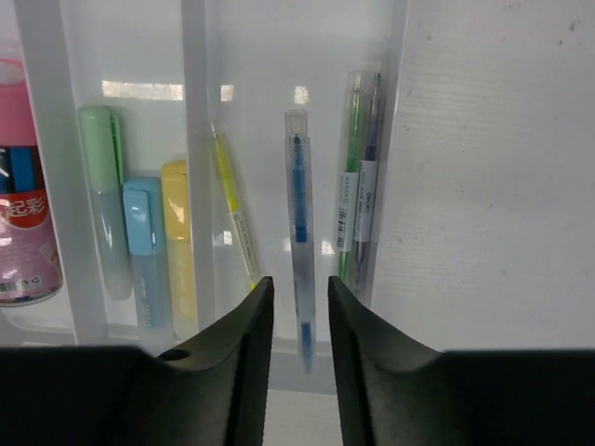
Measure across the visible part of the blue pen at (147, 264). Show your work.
True size ≈ 2.2 cm
Edges: (132, 266), (166, 263)
Size in pixels = √((166 − 132)² + (266 − 263)²) = 34 px
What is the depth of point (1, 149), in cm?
18.2
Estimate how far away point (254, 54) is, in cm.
19.2
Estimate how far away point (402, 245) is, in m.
0.23
